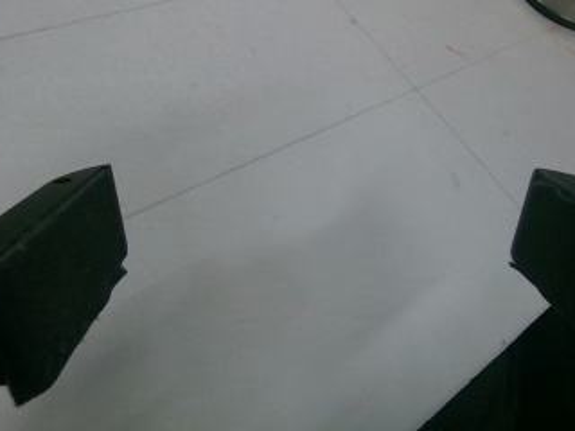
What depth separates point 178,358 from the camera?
0.11m

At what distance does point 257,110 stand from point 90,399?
0.12m

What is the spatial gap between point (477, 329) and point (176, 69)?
0.15 meters

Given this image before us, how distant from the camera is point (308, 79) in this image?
172mm

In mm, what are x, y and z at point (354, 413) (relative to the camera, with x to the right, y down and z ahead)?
(20, 60, 116)

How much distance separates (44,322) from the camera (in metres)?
0.06

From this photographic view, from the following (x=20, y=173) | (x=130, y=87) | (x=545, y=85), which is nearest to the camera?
(x=20, y=173)

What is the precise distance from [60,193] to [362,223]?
10.2 cm

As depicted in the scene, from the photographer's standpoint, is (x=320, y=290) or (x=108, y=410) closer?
(x=108, y=410)

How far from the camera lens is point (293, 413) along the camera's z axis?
113 mm

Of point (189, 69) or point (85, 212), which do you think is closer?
point (85, 212)

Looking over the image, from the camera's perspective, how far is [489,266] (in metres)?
0.15

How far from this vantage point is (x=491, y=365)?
13.1 cm

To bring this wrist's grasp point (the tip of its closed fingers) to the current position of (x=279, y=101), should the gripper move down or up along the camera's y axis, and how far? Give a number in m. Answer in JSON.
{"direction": "up", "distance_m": 0.043}

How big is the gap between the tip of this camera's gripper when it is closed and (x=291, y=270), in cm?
3.4

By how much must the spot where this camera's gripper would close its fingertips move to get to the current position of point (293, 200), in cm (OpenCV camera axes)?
(-0.4, -0.1, 3.7)

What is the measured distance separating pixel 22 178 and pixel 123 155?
0.03 metres

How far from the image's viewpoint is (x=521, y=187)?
16.9 centimetres

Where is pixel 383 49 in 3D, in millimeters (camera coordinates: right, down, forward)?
(47, -82, 191)

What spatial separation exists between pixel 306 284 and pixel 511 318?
7.7cm

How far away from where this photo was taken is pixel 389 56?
7.46 inches

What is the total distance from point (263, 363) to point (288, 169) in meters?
0.07

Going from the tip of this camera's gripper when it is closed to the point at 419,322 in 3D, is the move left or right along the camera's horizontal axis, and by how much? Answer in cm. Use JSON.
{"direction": "right", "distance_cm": 3.9}

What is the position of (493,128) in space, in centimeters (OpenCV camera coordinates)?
(9.7, -4.1, 18.2)

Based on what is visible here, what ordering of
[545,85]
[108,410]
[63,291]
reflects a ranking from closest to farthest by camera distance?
1. [63,291]
2. [108,410]
3. [545,85]

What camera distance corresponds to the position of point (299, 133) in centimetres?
15.9

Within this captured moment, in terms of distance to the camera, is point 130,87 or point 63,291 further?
point 130,87
